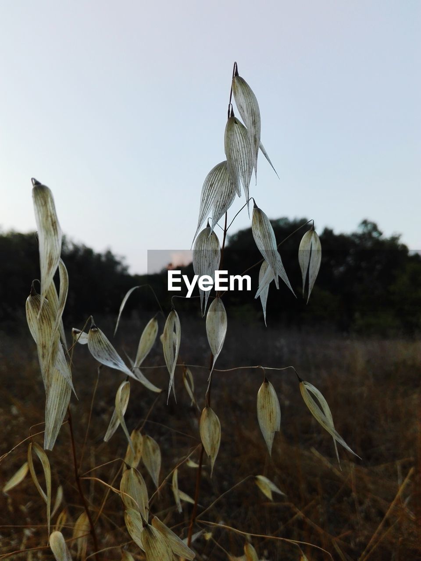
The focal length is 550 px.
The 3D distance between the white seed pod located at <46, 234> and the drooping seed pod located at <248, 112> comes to 5.4 centimetres.
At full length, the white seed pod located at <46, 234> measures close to 2.3 centimetres.
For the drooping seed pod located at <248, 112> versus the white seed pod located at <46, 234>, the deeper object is the drooping seed pod.
